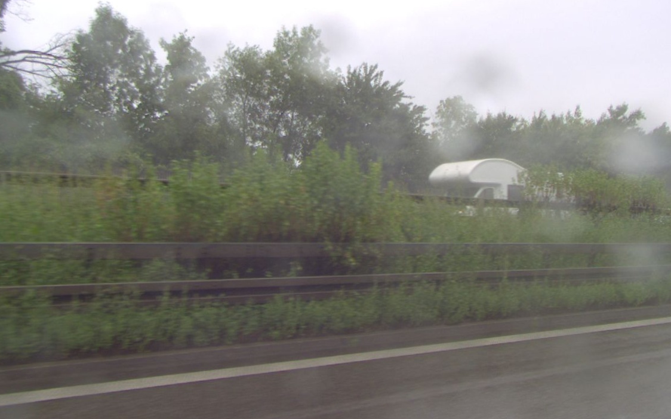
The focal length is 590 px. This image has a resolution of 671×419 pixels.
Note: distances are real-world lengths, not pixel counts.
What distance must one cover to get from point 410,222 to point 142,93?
2426cm

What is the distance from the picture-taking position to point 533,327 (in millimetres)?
9262

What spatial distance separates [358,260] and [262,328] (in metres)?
1.86

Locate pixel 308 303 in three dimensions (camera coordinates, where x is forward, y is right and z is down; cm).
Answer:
(758, -36, 117)

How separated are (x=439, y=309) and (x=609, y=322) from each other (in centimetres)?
412

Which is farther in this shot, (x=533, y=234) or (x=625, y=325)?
(x=533, y=234)

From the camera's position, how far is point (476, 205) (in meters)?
11.4

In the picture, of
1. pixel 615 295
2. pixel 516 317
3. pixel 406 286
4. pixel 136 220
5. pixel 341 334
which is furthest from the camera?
pixel 615 295

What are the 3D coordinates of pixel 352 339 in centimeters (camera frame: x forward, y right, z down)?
(743, 21, 158)

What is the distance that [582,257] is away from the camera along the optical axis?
11764 millimetres

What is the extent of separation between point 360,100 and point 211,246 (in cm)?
2978

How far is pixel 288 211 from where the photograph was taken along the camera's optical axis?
308 inches

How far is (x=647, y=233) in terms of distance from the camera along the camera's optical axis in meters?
13.1

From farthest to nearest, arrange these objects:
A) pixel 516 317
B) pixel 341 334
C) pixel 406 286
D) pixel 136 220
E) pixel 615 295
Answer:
pixel 615 295
pixel 516 317
pixel 406 286
pixel 341 334
pixel 136 220

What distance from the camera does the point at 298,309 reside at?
293 inches

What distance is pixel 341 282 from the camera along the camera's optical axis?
26.0 ft

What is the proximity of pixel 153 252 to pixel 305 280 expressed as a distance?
1.99 metres

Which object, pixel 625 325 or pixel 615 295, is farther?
pixel 615 295

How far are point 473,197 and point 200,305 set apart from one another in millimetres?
7149

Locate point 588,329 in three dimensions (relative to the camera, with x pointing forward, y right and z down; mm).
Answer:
(8891, 3726, 1703)

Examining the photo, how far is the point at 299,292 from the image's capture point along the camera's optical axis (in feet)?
24.7

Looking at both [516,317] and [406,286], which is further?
[516,317]

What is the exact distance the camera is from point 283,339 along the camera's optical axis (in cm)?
720
